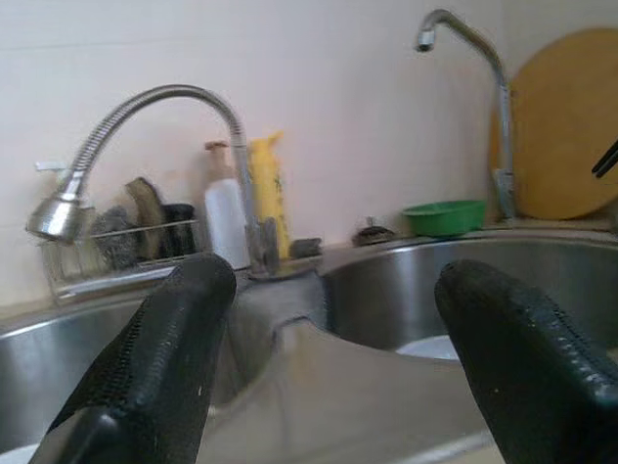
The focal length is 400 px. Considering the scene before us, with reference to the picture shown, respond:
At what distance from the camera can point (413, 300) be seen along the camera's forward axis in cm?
59.3

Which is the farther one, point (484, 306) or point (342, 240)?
point (342, 240)

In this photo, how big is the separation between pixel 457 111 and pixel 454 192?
6.12 inches

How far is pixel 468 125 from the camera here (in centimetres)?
76.5

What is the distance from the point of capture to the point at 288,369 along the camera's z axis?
11.53 inches

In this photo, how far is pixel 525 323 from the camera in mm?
68

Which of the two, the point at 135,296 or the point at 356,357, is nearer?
the point at 356,357

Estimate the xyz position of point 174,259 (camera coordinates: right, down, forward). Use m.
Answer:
(-0.191, 0.040, 0.568)

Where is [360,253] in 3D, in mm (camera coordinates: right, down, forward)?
(79, 32, 614)

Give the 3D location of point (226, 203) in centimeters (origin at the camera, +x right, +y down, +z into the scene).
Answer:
(-12.0, -4.2, 57.8)

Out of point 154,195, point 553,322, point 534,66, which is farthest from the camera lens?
point 534,66

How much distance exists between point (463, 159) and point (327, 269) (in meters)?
0.396

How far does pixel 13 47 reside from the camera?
54.8 cm

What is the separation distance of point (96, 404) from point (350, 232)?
0.656 m

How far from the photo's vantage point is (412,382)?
0.244m

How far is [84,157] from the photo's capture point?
38.5 cm

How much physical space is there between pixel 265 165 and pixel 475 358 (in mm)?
549

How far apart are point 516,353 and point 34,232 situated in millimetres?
397

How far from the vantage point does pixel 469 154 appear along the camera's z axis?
76.9 cm

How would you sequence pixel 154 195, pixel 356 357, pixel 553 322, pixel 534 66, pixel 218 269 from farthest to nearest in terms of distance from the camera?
pixel 534 66, pixel 154 195, pixel 356 357, pixel 218 269, pixel 553 322

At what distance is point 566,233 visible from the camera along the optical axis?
537 mm

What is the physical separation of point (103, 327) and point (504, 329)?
0.545m

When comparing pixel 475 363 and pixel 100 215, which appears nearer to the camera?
pixel 475 363
